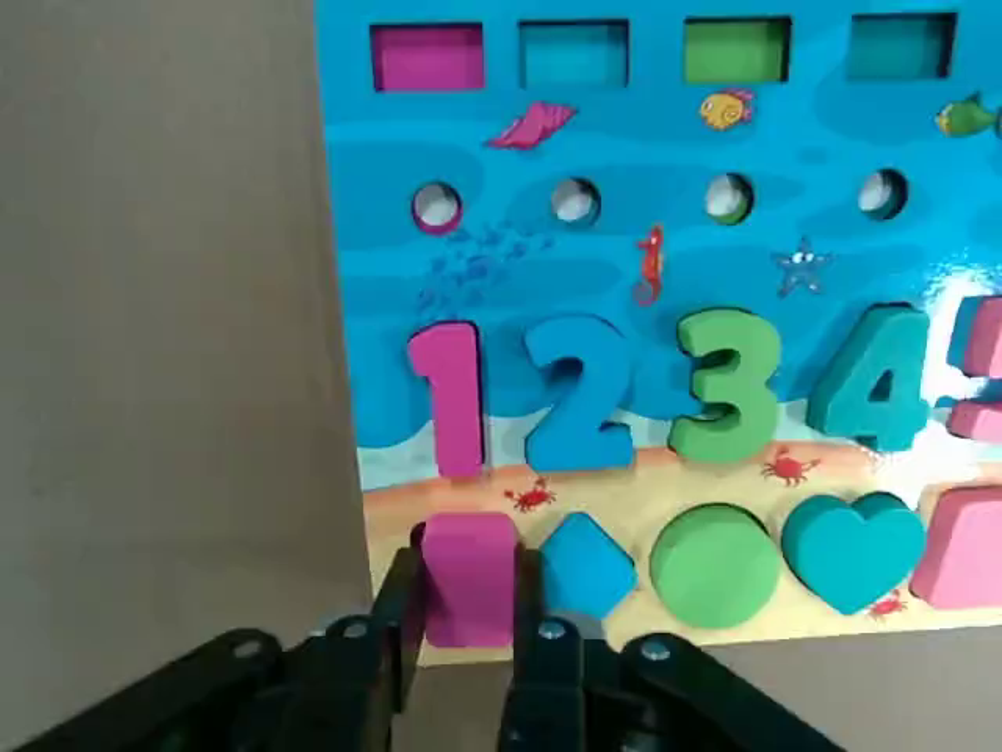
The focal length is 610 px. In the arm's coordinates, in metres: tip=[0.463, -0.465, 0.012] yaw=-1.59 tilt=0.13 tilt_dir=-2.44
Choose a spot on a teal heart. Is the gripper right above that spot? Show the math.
Teal heart: pixel (850, 552)
Spot straight below the gripper: (471, 581)
Error right in the image ≈ 0.105 m
Error up in the image ≈ 0.000 m
Image right, in the arm's axes = (cos(yaw), sin(yaw)) = (cos(-1.59), sin(-1.59)) = (-0.019, -1.000)
Image up, in the arm's axes = (-sin(yaw), cos(yaw)) = (1.000, -0.019)
Move = error right × image right + error up × image up = 0.105 × (-0.019, -1.000) + 0.000 × (1.000, -0.019) = (-0.002, -0.105) m
New position = tip + move = (0.463, -0.465) + (-0.002, -0.105) = (0.461, -0.570) m
Distance to move = √((-0.002)² + (-0.105)²) = 0.105 m
Lined up (within 0.02 m)? 0.105 ≥ 0.02, so no
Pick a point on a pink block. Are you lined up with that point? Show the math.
Pink block: pixel (467, 549)
Spot straight below the gripper: (471, 581)
Error right in the image ≈ -0.001 m
Error up in the image ≈ 0.012 m
Image right, in the arm's axes = (cos(yaw), sin(yaw)) = (cos(-1.59), sin(-1.59)) = (-0.019, -1.000)
Image up, in the arm's axes = (-sin(yaw), cos(yaw)) = (1.000, -0.019)
Move = error right × image right + error up × image up = -0.001 × (-0.019, -1.000) + 0.012 × (1.000, -0.019) = (0.012, 0.001) m
New position = tip + move = (0.463, -0.465) + (0.012, 0.001) = (0.475, -0.464) m
Distance to move = √(0.012² + 0.001²) = 0.012 m
Lined up (within 0.02 m)? 0.012 < 0.02, so yes
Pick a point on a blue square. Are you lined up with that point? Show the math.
Blue square: pixel (589, 575)
Spot straight below the gripper: (471, 581)
Error right in the image ≈ 0.032 m
Error up in the image ≈ -0.003 m
Image right, in the arm's axes = (cos(yaw), sin(yaw)) = (cos(-1.59), sin(-1.59)) = (-0.019, -1.000)
Image up, in the arm's axes = (-sin(yaw), cos(yaw)) = (1.000, -0.019)
Move = error right × image right + error up × image up = 0.032 × (-0.019, -1.000) + (-0.003) × (1.000, -0.019) = (-0.004, -0.032) m
New position = tip + move = (0.463, -0.465) + (-0.004, -0.032) = (0.459, -0.497) m
Distance to move = √((-0.004)² + (-0.032)²) = 0.032 m
Lined up (within 0.02 m)? 0.032 ≥ 0.02, so no
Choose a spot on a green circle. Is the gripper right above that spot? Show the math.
Green circle: pixel (714, 560)
Spot straight below the gripper: (471, 581)
Error right in the image ≈ 0.067 m
Error up in the image ≈ -0.001 m
Image right, in the arm's axes = (cos(yaw), sin(yaw)) = (cos(-1.59), sin(-1.59)) = (-0.019, -1.000)
Image up, in the arm's axes = (-sin(yaw), cos(yaw)) = (1.000, -0.019)
Move = error right × image right + error up × image up = 0.067 × (-0.019, -1.000) + (-0.001) × (1.000, -0.019) = (-0.002, -0.067) m
New position = tip + move = (0.463, -0.465) + (-0.002, -0.067) = (0.461, -0.532) m
Distance to move = √((-0.002)² + (-0.067)²) = 0.067 m
Lined up (within 0.02 m)? 0.067 ≥ 0.02, so no
